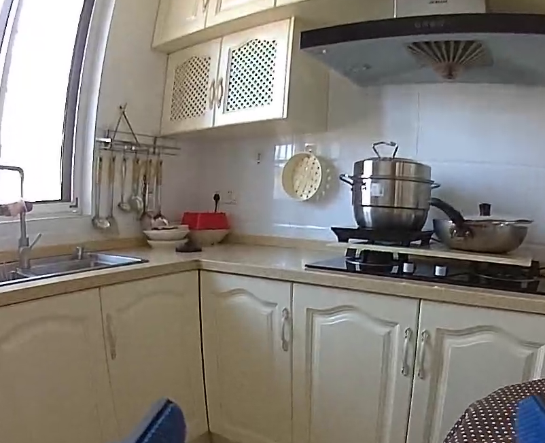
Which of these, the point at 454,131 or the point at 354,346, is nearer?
the point at 354,346

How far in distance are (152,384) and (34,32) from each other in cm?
159.5

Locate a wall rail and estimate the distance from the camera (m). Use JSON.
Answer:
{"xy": [138, 147], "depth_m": 1.937}

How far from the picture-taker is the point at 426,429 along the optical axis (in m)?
1.044

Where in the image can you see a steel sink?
(26, 268)

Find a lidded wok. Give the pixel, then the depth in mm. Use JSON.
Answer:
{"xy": [482, 232], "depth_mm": 1115}

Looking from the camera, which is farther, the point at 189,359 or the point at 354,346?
the point at 189,359

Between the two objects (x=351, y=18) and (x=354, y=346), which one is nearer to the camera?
(x=354, y=346)

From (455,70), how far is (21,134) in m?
1.749

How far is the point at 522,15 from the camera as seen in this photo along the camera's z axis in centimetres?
93.7

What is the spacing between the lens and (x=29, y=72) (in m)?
1.559

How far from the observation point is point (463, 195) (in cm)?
150.3

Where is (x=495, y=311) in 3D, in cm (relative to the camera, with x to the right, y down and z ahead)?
(56.4, 22.0, 93.8)

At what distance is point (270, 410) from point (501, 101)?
1458 millimetres

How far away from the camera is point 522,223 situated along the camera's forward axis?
43.80 inches

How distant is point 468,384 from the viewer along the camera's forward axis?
97.5cm

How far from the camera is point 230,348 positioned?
1.462 metres

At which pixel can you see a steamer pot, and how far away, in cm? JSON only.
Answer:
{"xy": [392, 193], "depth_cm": 135.0}

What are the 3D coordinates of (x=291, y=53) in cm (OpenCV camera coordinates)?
(5.3, -68.8, 161.5)

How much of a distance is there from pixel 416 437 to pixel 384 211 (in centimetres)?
73.5

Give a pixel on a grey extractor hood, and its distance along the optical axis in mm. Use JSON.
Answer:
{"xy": [441, 51], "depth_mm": 1267}

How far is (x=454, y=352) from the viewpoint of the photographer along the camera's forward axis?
1001 millimetres
